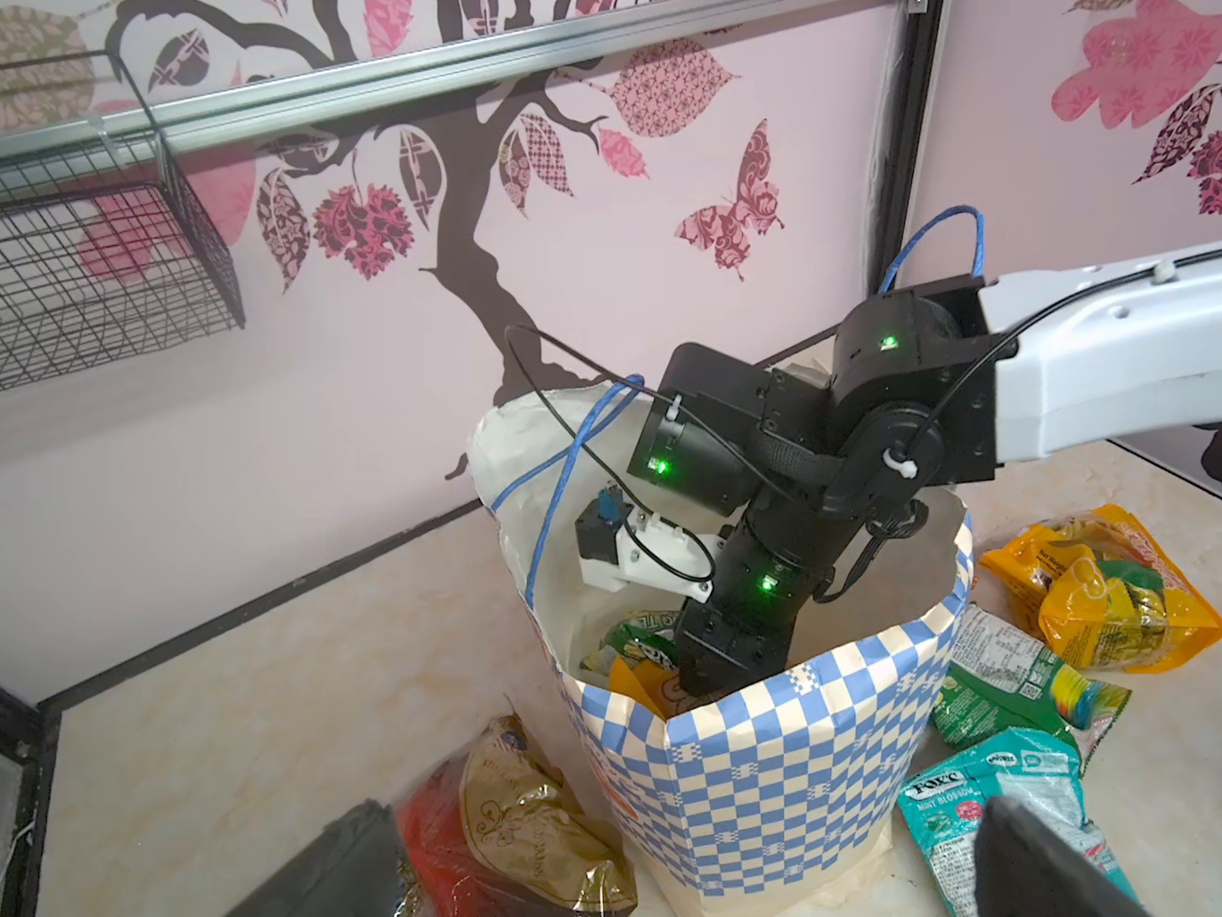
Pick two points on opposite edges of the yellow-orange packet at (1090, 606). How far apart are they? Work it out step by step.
Real size: about 13.0 cm
Opposite edges: (1047, 644), (1160, 548)
Apparent size = sqrt((1160 - 1047)^2 + (644 - 548)^2) = 148 px
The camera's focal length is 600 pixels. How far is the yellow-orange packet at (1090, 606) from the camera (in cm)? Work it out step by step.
Depth = focal length * real size / apparent size = 600 * 13.0 / 148 = 52.7 cm
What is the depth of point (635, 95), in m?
0.649
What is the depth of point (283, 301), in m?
0.558
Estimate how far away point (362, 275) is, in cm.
58.6
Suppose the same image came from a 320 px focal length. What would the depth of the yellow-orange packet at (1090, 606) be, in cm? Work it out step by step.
Depth = focal length * real size / apparent size = 320 * 13.0 / 148 = 28.1 cm
